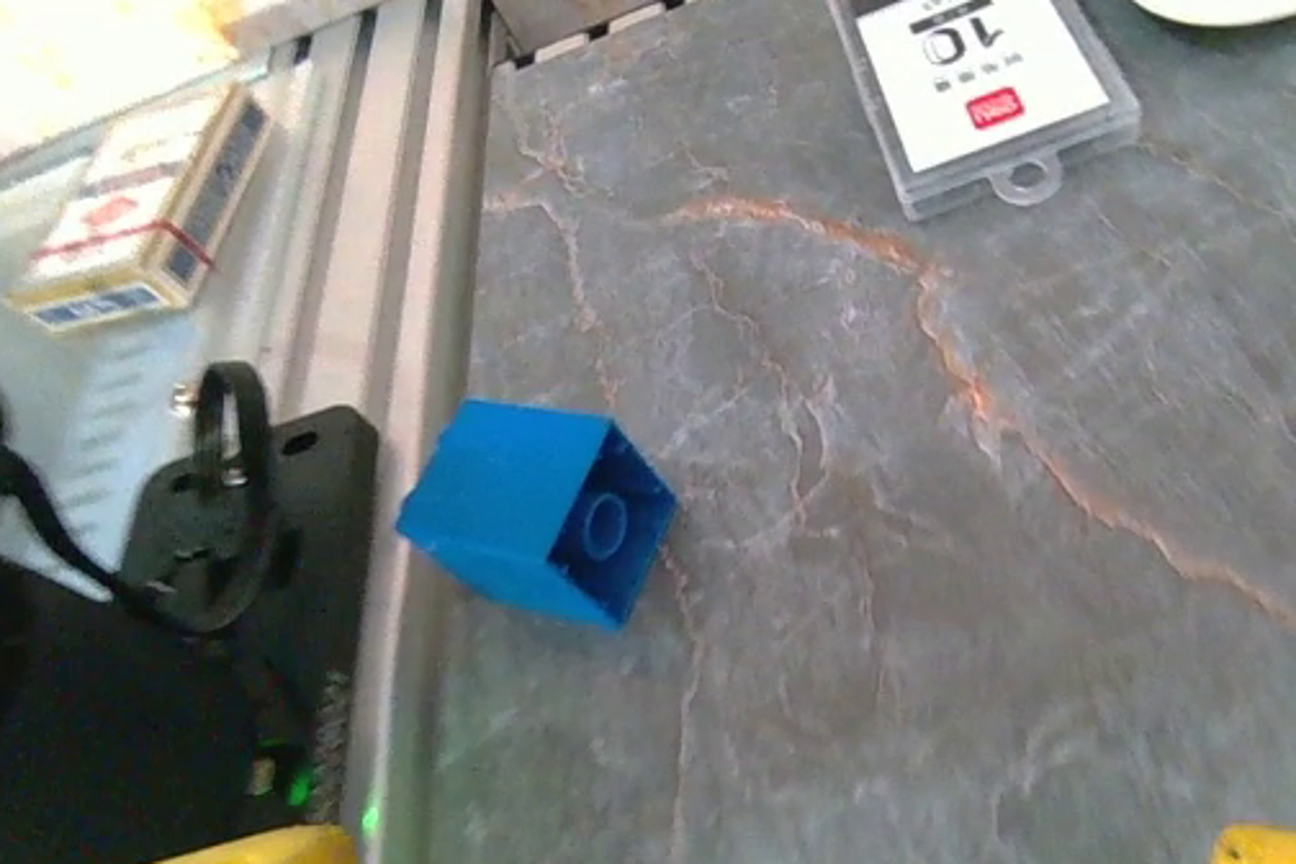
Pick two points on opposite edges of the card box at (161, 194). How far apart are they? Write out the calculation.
True span ~ 9.7 cm
Edges: (83, 326), (229, 80)
Apparent span = sqrt((229 - 83)**2 + (326 - 80)**2) = 286 px
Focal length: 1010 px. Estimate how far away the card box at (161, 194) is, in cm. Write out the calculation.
Depth = focal length * true span / apparent span = 1010 * 9.7 / 286 = 34.3 cm
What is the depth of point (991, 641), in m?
0.179
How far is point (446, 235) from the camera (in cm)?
29.9
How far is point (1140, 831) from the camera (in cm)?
15.5
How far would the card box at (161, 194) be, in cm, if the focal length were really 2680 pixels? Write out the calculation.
Depth = focal length * true span / apparent span = 2680 * 9.7 / 286 = 90.9 cm
